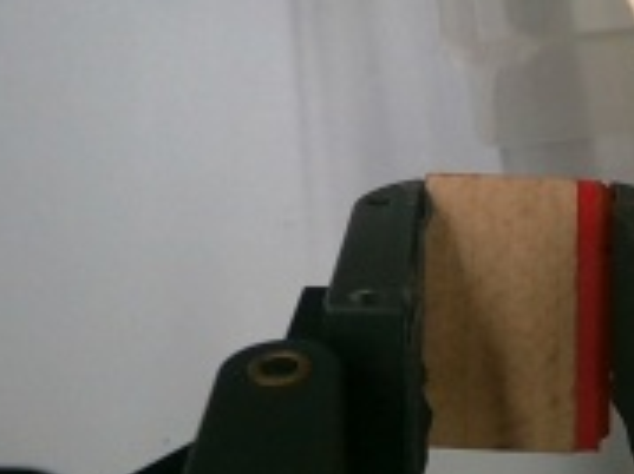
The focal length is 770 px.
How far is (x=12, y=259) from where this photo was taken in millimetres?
255

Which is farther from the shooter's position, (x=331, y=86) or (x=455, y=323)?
(x=331, y=86)

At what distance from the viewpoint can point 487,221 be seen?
80 mm

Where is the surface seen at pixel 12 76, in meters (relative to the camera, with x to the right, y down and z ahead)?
(-0.097, -0.053, 0.265)

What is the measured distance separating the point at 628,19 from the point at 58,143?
195mm

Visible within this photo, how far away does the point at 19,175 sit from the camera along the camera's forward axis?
0.260 meters

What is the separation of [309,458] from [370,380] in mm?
14

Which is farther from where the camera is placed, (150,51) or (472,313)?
(150,51)

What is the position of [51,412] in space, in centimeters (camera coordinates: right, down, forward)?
(-7.7, 5.1, 24.6)

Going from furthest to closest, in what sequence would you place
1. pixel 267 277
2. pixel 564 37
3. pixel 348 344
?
1. pixel 267 277
2. pixel 564 37
3. pixel 348 344

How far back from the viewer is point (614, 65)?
16.1cm

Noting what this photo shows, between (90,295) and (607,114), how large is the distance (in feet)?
0.538

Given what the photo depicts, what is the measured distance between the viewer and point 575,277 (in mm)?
78

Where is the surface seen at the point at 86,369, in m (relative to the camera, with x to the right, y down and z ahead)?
(-0.067, 0.039, 0.247)

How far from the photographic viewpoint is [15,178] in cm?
25.9

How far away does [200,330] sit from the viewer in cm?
24.6

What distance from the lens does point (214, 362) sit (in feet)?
0.802

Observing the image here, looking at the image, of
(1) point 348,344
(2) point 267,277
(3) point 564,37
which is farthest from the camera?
(2) point 267,277

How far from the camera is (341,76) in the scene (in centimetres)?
25.6

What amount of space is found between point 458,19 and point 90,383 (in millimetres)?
160

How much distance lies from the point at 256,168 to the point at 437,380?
0.178 meters
